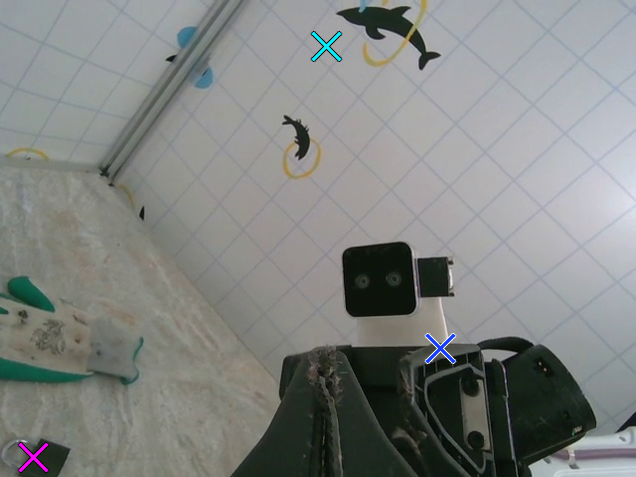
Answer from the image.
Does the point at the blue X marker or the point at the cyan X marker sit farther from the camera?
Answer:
The point at the cyan X marker is further away.
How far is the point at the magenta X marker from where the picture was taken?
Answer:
About 34.1 cm.
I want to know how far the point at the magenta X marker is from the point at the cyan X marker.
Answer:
Roughly 69.2 cm.
